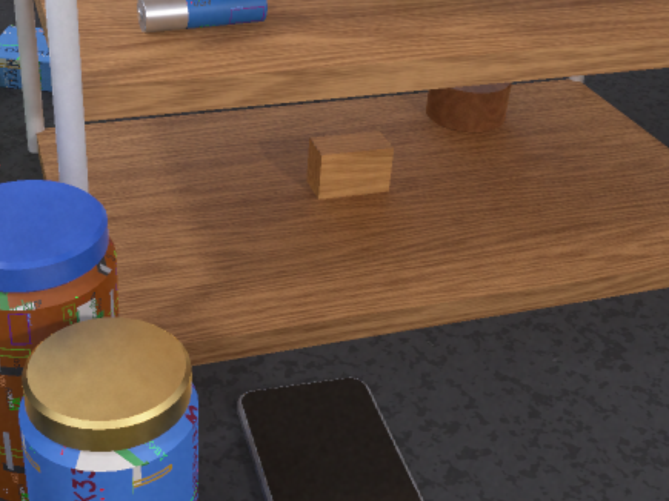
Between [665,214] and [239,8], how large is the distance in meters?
0.352

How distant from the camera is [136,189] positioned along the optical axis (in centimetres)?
66.8

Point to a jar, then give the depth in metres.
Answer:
(14, 300), 0.390 metres

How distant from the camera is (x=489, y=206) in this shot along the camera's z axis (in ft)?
2.249

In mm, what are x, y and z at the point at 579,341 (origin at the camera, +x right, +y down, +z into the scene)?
(144, 54, 596)

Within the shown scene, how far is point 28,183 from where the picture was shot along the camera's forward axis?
0.432 m

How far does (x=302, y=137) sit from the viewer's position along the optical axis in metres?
0.750

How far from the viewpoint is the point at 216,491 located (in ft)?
1.562

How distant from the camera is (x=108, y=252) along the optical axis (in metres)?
0.423

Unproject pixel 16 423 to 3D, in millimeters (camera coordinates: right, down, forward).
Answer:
(-138, 75, 423)

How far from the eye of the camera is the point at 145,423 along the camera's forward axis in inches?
13.84

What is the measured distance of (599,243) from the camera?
0.657m
